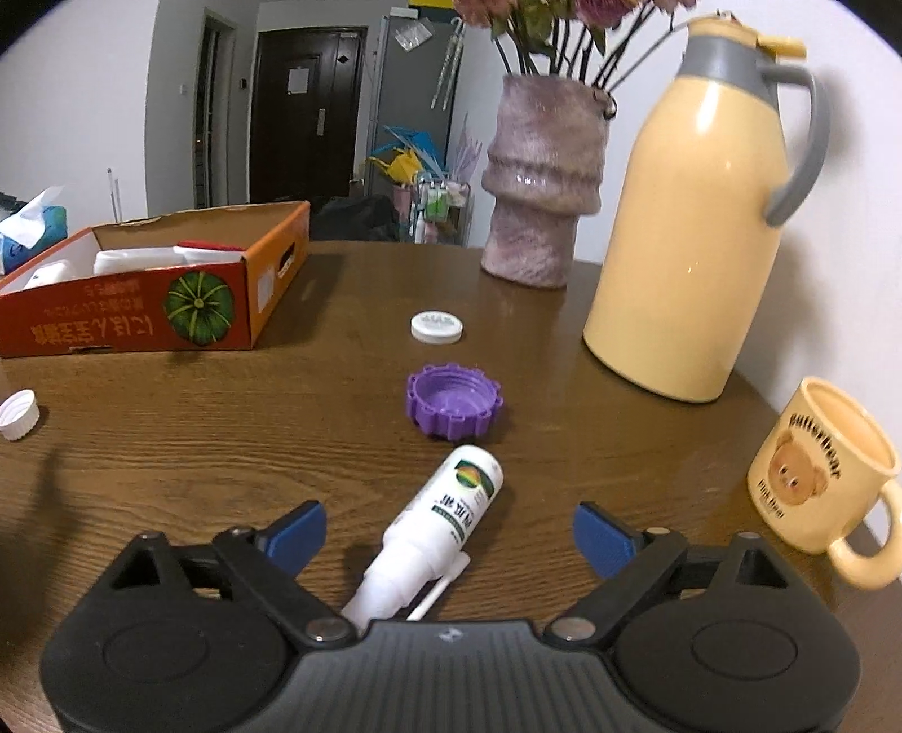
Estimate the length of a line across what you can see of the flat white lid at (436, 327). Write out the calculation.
Actual size ≈ 4.1 cm
Edges: (410, 327), (463, 327)
Apparent size = 463 - 410 = 53 px
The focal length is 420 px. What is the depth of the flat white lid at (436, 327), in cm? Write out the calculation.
Depth = focal length · actual size / apparent size = 420 · 4.1 / 53 = 32.5 cm
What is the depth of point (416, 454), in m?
0.22
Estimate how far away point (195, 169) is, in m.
2.58
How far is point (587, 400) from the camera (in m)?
0.28
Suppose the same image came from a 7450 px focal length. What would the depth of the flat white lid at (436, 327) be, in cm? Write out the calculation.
Depth = focal length · actual size / apparent size = 7450 · 4.1 / 53 = 576.3 cm
